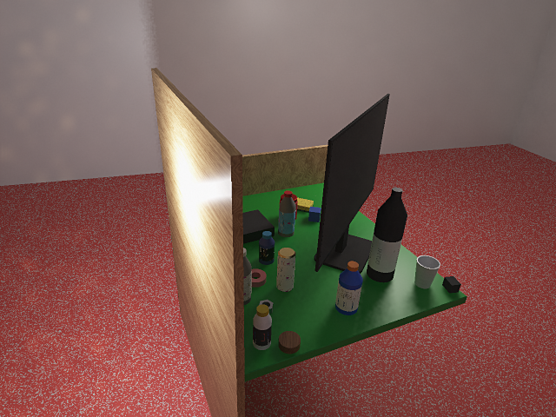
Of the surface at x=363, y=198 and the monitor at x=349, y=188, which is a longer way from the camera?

the surface at x=363, y=198

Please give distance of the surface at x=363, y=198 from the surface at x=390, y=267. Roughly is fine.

0.30 meters

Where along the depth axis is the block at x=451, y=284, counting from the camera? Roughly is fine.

1.17 meters

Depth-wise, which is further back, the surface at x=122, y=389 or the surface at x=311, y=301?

the surface at x=122, y=389

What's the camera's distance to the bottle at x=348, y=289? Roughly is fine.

1.04 meters

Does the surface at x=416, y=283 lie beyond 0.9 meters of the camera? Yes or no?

yes

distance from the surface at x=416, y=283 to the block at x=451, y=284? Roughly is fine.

0.10 meters

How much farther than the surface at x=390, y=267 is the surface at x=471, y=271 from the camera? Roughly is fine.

1.11 meters

